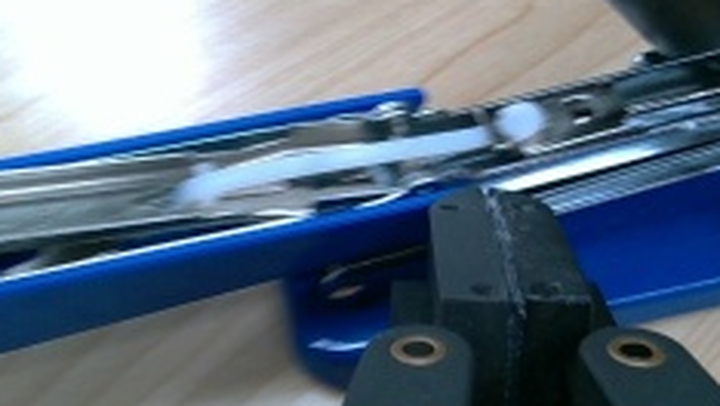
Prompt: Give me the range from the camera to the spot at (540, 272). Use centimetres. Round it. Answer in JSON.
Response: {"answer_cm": 7}

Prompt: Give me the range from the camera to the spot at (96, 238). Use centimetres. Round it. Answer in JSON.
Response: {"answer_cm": 10}

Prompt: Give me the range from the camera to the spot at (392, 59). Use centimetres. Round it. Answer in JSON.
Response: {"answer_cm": 17}

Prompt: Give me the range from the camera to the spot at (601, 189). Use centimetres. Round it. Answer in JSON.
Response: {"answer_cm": 11}

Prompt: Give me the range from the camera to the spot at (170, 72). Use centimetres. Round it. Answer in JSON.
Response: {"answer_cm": 17}

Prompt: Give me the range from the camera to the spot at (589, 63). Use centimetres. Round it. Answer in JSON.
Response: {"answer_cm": 17}

